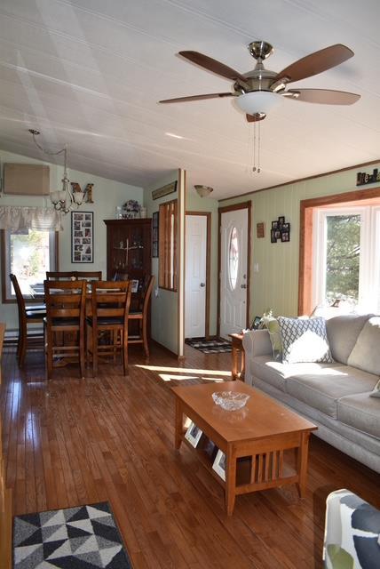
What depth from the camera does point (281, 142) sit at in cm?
400

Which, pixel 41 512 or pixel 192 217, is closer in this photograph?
pixel 41 512

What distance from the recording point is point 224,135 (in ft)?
13.4

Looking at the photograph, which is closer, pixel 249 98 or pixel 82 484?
pixel 249 98

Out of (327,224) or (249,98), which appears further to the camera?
(327,224)

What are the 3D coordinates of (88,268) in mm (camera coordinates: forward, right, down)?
(7441, -1660, -268)

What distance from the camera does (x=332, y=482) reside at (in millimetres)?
2748

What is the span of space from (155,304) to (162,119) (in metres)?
3.25

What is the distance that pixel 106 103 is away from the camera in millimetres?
3918

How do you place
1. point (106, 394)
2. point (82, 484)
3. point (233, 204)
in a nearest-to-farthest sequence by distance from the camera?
1. point (82, 484)
2. point (106, 394)
3. point (233, 204)

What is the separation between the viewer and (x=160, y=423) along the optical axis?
3.62m

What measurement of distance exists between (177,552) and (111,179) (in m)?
6.11

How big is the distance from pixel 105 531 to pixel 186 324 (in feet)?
16.3

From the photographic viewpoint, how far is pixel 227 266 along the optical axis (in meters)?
7.01

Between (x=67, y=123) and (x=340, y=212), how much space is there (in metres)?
3.04

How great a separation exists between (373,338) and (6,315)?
551 cm

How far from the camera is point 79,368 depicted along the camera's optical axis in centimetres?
530

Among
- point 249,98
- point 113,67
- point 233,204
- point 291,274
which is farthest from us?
point 233,204

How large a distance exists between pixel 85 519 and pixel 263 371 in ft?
6.66

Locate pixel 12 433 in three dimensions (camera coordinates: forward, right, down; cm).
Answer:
(343, -133, 112)

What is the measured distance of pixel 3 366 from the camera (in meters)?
5.41

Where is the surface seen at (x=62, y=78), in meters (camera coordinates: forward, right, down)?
(3.62, -1.01, -1.63)

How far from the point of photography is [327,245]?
5027 millimetres
